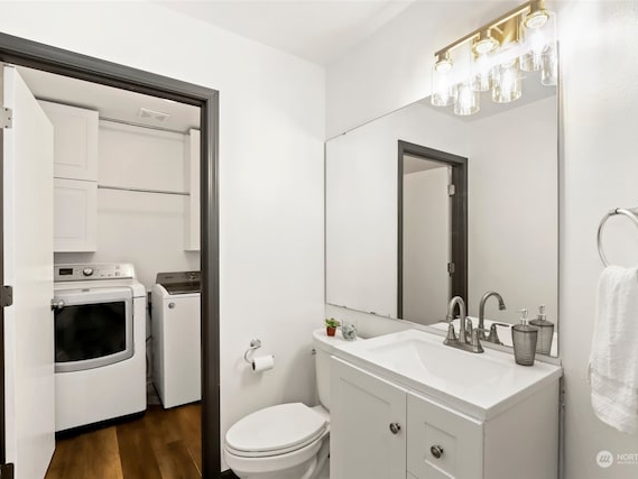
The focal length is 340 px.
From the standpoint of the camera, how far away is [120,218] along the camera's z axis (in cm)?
306

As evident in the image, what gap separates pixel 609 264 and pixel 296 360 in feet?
5.34

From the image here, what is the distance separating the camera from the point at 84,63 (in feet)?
4.84

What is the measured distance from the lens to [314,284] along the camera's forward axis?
219 cm

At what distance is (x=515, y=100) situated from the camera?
1285mm

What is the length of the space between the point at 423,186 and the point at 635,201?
0.79m

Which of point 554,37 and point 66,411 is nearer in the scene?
point 554,37

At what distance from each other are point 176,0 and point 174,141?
1.84 m

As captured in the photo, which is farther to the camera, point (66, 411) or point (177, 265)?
point (177, 265)

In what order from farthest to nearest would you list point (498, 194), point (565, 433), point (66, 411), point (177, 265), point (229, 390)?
1. point (177, 265)
2. point (66, 411)
3. point (229, 390)
4. point (498, 194)
5. point (565, 433)

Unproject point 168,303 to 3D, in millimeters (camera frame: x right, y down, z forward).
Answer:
(-1145, 487, 2605)

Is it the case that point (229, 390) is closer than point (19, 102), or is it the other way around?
point (19, 102)

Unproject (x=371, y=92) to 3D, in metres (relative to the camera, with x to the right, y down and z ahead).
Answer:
(0.29, -0.82, 1.90)

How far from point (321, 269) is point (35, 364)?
1550 mm

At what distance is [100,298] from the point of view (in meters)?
2.33

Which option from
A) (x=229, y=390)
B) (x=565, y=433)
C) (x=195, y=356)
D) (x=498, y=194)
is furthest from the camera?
(x=195, y=356)

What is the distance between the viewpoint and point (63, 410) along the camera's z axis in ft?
7.27

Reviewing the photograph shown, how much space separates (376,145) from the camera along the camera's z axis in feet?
6.15

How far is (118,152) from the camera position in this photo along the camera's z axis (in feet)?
9.95

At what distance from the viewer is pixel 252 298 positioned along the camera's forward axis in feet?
6.33

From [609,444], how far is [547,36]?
4.33 feet

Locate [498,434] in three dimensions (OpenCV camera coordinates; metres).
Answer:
(0.48, 0.53, 0.92)

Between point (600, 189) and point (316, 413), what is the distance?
5.16 ft
